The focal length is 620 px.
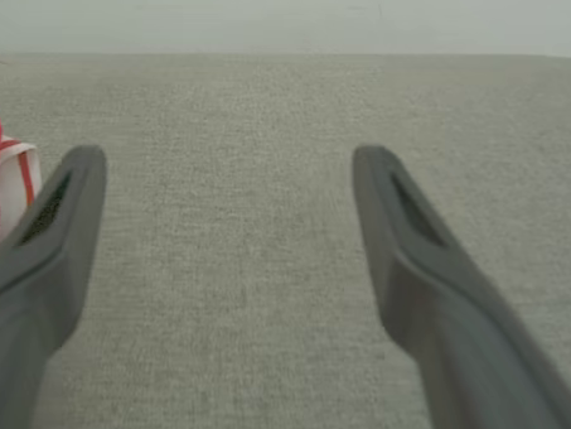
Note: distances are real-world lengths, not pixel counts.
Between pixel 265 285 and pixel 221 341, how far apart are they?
31mm

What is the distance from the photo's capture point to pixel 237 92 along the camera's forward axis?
364 millimetres

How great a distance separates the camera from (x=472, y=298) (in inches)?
3.16

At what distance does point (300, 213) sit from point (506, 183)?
0.107m

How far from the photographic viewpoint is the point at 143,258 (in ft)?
0.801

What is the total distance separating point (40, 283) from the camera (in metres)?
0.080

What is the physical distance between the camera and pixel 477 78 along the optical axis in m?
0.406

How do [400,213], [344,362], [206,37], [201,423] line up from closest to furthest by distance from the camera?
[400,213] → [201,423] → [344,362] → [206,37]

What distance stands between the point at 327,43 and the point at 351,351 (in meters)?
0.436

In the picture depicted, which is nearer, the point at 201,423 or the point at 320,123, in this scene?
the point at 201,423

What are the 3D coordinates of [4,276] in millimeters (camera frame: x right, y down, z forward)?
(-37, 8, 79)

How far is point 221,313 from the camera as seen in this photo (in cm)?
22.9

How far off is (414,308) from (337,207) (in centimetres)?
19.4

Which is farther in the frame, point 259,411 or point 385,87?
point 385,87

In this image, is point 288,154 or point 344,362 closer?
point 344,362

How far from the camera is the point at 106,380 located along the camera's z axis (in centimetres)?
20.4

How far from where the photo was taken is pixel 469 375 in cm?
7.3

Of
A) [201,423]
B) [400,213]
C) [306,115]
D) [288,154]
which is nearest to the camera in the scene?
[400,213]

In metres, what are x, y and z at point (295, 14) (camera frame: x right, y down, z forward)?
(0.011, -0.194, 0.580)

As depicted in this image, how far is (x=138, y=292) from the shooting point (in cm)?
23.1

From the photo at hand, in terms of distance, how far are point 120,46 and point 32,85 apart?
249 mm

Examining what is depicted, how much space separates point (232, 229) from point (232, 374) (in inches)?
2.70

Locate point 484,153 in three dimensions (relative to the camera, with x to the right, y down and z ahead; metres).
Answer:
(0.102, -0.032, 0.328)
